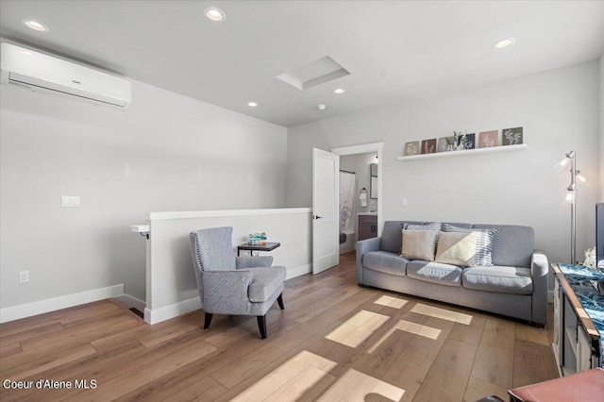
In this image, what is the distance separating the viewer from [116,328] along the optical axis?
2.53 m

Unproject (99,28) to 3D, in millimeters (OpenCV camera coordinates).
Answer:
(-1802, -1533, 2422)

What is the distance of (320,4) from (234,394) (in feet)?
9.16

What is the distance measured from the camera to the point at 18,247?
275 cm

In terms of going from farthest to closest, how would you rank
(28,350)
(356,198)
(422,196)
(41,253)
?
(356,198), (422,196), (41,253), (28,350)

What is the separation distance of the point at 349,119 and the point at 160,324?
4.06 m

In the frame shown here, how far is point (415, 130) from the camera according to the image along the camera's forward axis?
412cm

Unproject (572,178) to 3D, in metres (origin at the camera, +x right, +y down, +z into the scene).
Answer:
(2.71, -0.22, 2.73)

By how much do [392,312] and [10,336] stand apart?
3535 millimetres

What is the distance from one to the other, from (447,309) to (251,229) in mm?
2502

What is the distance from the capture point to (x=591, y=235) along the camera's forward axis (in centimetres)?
293

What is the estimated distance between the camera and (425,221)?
402 cm

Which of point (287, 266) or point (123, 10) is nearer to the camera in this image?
point (123, 10)

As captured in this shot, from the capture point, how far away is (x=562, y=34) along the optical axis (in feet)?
8.17

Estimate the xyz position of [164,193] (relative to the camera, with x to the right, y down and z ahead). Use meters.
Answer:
(-1.93, -0.10, 3.82)

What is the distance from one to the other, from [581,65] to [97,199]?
18.8 feet

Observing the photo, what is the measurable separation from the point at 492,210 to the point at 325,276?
2.47m

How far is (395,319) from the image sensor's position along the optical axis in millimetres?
2725

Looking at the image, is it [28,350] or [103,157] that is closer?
[28,350]

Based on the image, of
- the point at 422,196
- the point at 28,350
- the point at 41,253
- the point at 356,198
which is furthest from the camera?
the point at 356,198

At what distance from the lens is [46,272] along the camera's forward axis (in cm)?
292

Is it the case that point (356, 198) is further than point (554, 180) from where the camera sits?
Yes

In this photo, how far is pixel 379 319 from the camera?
107 inches
